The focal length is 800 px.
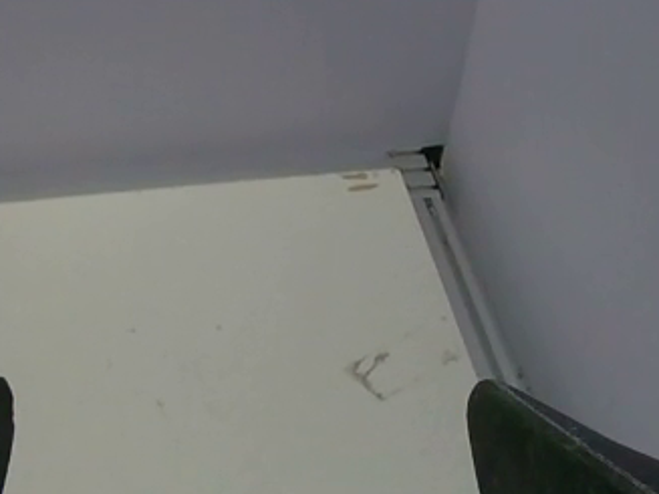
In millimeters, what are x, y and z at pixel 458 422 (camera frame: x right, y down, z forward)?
(102, 140, 638)

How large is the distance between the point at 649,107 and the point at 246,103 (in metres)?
0.400

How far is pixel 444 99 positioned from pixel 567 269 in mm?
276

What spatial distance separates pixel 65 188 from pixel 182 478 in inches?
14.43

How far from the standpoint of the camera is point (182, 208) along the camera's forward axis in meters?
0.795

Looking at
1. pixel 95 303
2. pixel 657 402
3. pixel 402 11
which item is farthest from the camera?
pixel 402 11

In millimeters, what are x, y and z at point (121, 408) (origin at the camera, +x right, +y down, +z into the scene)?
(-168, 130, 622)

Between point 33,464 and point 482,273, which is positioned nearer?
point 33,464

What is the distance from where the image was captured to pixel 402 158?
0.885m

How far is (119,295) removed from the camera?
70.6 cm

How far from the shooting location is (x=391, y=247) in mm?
775

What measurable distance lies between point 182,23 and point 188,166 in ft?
0.537

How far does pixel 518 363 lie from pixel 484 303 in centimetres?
6.4

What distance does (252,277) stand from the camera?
734 millimetres

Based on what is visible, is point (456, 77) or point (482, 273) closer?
point (482, 273)

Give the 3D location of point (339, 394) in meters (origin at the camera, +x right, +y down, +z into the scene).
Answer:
(0.007, 0.121, 0.649)

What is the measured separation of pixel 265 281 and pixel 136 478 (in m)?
0.226

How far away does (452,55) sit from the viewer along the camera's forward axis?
81.9 centimetres

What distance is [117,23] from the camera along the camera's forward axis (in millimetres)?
716

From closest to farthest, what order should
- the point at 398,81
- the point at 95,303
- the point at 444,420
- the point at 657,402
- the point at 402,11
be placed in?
the point at 657,402 < the point at 444,420 < the point at 95,303 < the point at 402,11 < the point at 398,81

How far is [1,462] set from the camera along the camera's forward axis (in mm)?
137

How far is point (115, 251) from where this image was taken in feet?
2.449

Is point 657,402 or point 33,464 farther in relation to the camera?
point 33,464
